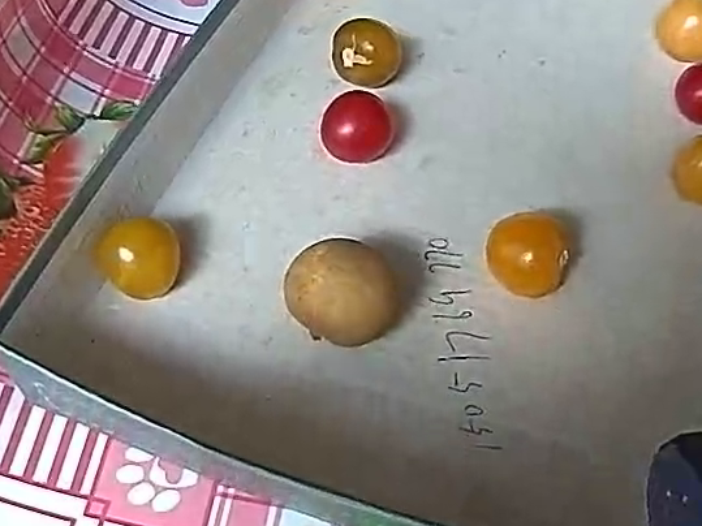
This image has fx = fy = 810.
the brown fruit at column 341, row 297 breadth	28 mm
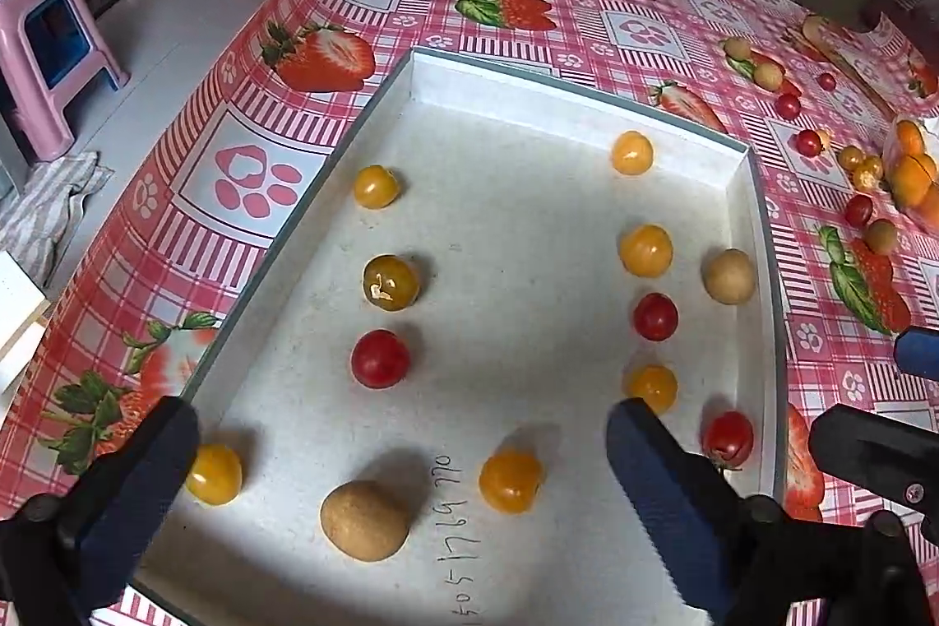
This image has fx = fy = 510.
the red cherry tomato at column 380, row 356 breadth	21 mm
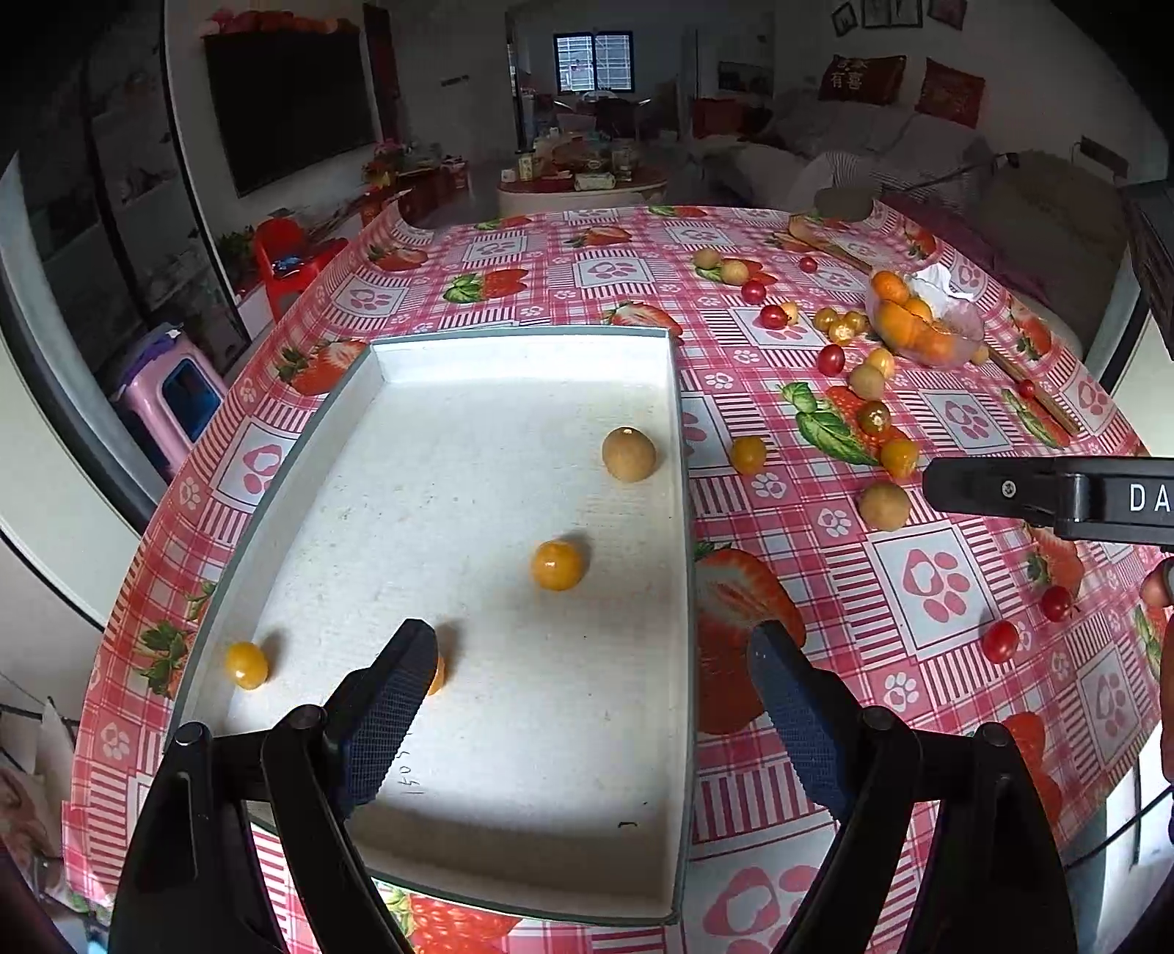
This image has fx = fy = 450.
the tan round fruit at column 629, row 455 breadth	27 mm
